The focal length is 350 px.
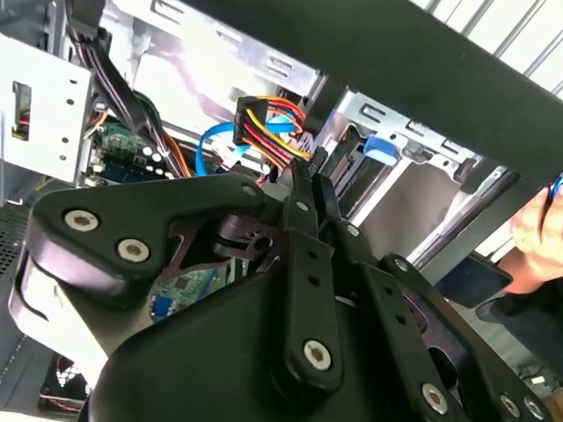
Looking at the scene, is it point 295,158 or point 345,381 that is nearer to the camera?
point 345,381

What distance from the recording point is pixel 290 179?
5.74 inches

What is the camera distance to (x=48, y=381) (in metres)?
0.332

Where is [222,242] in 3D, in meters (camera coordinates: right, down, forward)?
(-0.018, 0.011, 0.111)

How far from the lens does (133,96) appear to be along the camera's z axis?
0.629 ft

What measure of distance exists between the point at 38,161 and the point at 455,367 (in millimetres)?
191

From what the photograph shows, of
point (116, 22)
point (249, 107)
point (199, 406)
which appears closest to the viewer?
point (199, 406)

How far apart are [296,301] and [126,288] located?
3.5cm

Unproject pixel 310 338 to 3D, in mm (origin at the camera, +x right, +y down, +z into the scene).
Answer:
(6, 26, 69)

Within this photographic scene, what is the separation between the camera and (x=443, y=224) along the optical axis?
201 millimetres

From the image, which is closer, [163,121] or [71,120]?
[71,120]

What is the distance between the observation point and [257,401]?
61 mm

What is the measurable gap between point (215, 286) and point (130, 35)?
0.270m

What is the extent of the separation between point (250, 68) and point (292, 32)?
0.022m

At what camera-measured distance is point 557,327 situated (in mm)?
570

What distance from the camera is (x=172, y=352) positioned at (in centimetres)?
6.1

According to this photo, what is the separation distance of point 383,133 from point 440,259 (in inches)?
3.54

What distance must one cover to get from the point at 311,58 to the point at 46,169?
0.136 metres

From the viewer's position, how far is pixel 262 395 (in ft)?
0.204

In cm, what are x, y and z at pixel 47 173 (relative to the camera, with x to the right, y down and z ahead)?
(-11.5, -1.7, 16.9)

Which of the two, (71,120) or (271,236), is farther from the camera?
(71,120)

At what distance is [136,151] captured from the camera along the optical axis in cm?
32.7

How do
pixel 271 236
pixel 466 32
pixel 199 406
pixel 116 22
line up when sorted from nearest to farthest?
pixel 199 406 < pixel 271 236 < pixel 116 22 < pixel 466 32
